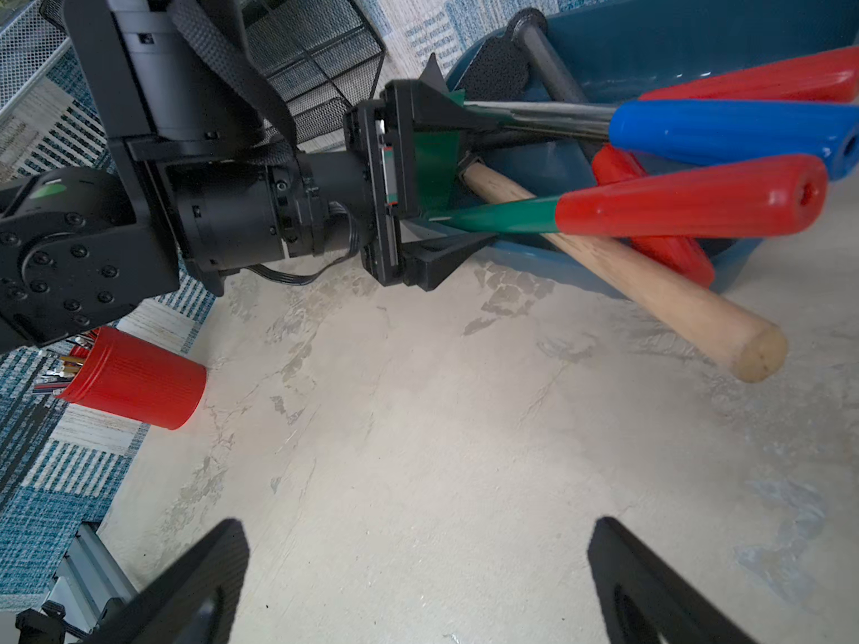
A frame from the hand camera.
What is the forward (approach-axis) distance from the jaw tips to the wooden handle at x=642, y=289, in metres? Approx. 0.114 metres.
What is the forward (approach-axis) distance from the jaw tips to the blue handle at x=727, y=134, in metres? Approx. 0.126 metres.
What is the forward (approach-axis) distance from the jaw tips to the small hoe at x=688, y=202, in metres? Approx. 0.091 metres.
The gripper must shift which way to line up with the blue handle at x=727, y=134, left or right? It's right for the blue handle at x=727, y=134.
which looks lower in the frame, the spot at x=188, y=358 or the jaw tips In the frame, the jaw tips appear lower than the spot at x=188, y=358.
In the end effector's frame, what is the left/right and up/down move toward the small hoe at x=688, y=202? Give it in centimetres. The sideways and vertical offset from the gripper's axis to the small hoe at x=688, y=202 is 10.5 centimetres to the right and 6.4 centimetres up.
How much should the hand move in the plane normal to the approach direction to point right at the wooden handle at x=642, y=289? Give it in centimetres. Move the gripper 11.0 centimetres to the right and 2.2 centimetres up.
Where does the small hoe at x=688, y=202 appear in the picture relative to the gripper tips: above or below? In the picture, the small hoe at x=688, y=202 is above the gripper tips.
